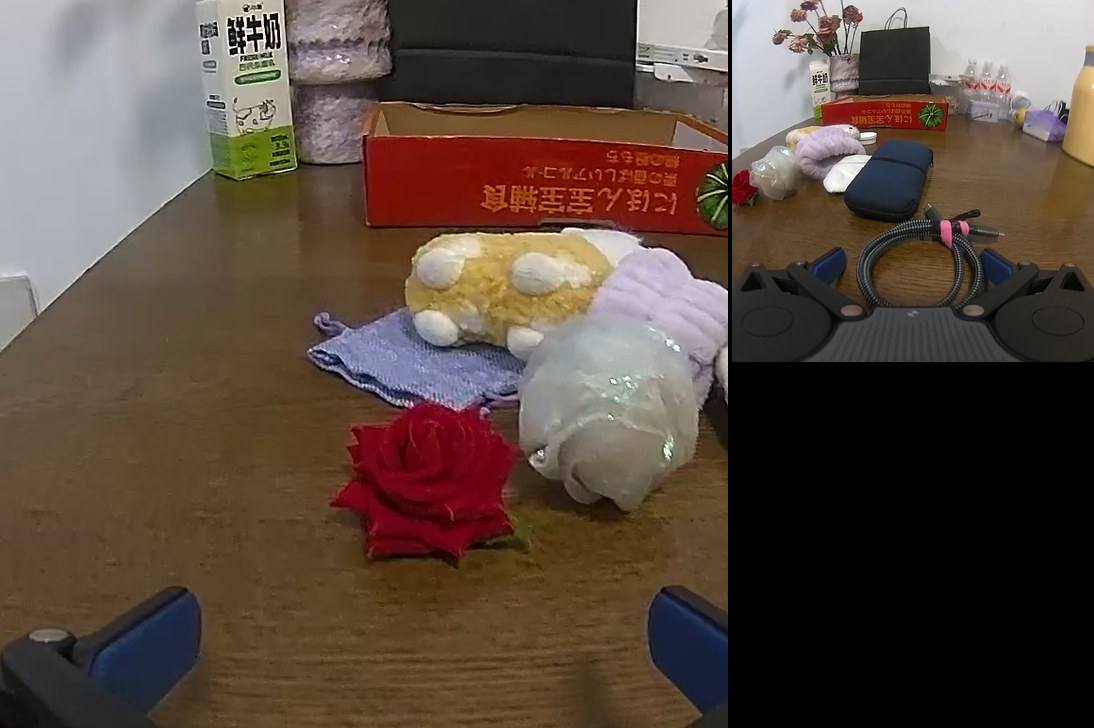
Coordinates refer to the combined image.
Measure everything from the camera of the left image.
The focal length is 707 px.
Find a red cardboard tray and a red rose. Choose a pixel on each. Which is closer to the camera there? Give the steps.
Red cardboard tray: at (567, 183), depth: about 50.4 cm
Red rose: at (425, 480), depth: about 21.5 cm
Compare the depths: 21.5 < 50.4
Closer to the camera: red rose
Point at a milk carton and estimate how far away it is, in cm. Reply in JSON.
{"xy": [246, 74], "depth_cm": 63.9}
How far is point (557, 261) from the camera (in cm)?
29.1
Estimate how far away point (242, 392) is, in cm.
31.9
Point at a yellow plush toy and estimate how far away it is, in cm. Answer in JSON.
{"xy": [506, 287], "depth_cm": 30.4}
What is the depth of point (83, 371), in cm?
34.0
